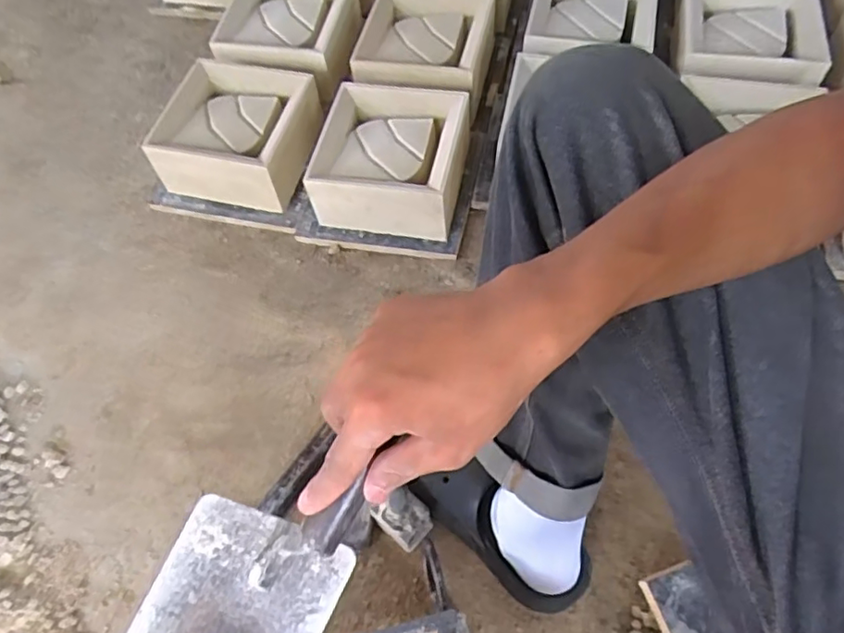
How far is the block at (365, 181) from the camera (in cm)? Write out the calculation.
Edges: (309, 161), (465, 161)
Actual size ≈ 23.7 cm
Size in pixels = 465 − 309 = 156 px
Focal length ≈ 600 px
Depth = focal length × actual size ÷ size in pixels = 600 × 23.7 ÷ 156 = 91.2 cm
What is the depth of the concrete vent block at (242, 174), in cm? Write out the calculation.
Edges: (158, 117), (314, 147)
Actual size ≈ 25.3 cm
Size in pixels = √((314 − 158)² + (147 − 117)²) = 159 px
Depth = focal length × actual size ÷ size in pixels = 600 × 25.3 ÷ 159 = 95.5 cm
